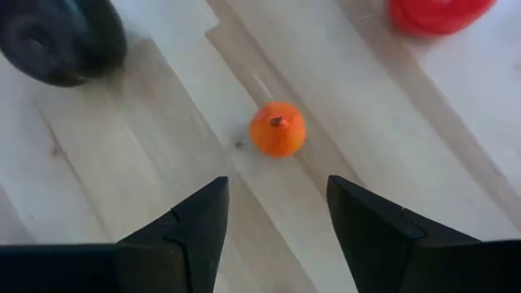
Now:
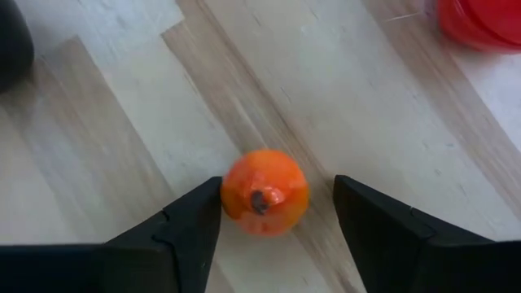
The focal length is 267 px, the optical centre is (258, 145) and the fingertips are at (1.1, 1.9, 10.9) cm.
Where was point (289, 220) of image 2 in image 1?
[292, 143]
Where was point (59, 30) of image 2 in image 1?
[140, 33]
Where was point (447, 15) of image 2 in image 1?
[394, 13]
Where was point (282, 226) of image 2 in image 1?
[288, 148]
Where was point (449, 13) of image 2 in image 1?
[395, 11]
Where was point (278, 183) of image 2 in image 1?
[286, 117]
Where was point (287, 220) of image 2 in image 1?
[291, 144]
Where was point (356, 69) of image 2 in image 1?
[338, 54]
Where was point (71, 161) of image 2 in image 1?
[150, 122]
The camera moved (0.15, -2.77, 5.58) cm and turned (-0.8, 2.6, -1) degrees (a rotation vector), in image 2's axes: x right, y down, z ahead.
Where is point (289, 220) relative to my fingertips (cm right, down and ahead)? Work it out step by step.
Same point in image 1: (292, 143)
Lens distortion: small
Corrected for the turn = (292, 143) rotated by (0.8, -2.6, 1) degrees = (280, 140)
Shift in y = 140 − 220 = -80 px
Pixels from centre = 140 − 145 = -5 px
Depth = (focal length × move down − pixels from centre × move ahead) ÷ shift = (267 × (-2.77) − (-5) × 5.58) ÷ (-80) = (-739.59 − (-27.9)) ÷ (-80) = -711.69 ÷ (-80) = 8.9 cm
Right of the camera = (x − centre x) × depth ÷ focal length = (289 − 258) × 8.9 ÷ 267 = 1.0 cm
Down from the camera = (y − centre y) × depth ÷ focal length = (220 − 145) × 8.9 ÷ 267 = 2.5 cm
Offset = (right, down, depth) − fingertips = (1.0, 2.5, 8.9) − (1.1, 1.9, 10.9) = (-0.1, 0.6, -2.0) cm
Between the fingers? yes
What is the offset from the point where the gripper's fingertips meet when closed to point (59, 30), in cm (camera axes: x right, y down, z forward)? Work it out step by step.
Same point in image 1: (140, 33)
Lens distortion: small
Corrected for the turn = (140, 33) rotated by (0.8, -2.6, 1) degrees = (127, 24)
Shift in x = 127 − 59 = 68 px
Pixels from centre = 127 − 258 = -131 px
Depth = (focal length × move right − pixels from centre × move ahead) ÷ shift = (267 × 0.15 − (-131) × 5.58) ÷ 68 = (40.05 − (-730.98)) ÷ 68 = 771.03 ÷ 68 = 11.3 cm
Right of the camera = (x − centre x) × depth ÷ focal length = (59 − 258) × 11.3 ÷ 267 = -8.4 cm
Down from the camera = (y − centre y) × depth ÷ focal length = (30 − 145) × 11.3 ÷ 267 = -4.9 cm
Offset = (right, down, depth) − fingertips = (-8.4, -4.9, 11.3) − (1.1, 1.9, 10.9) = (-9.5, -6.8, 0.4) cm
Between the fingers? no
